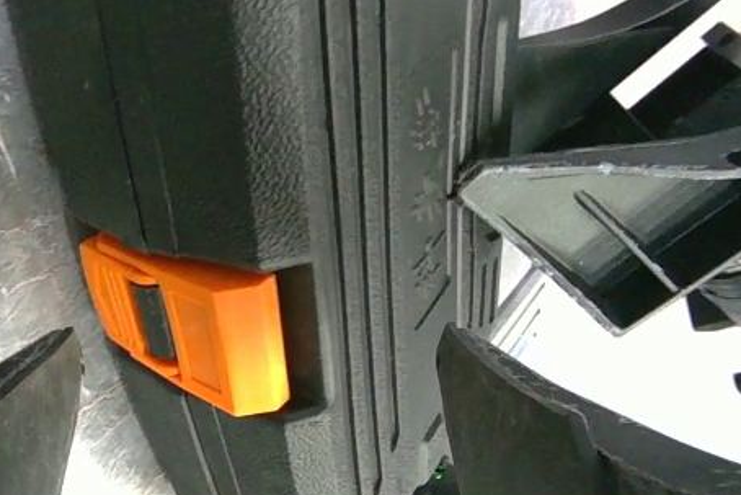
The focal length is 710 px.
Stitching this image onto the left end of a panorama, would the orange latch sit nearer the stitch line than the far edge?

no

Which border of the frame, left or right, lies nearest the orange latch?

left

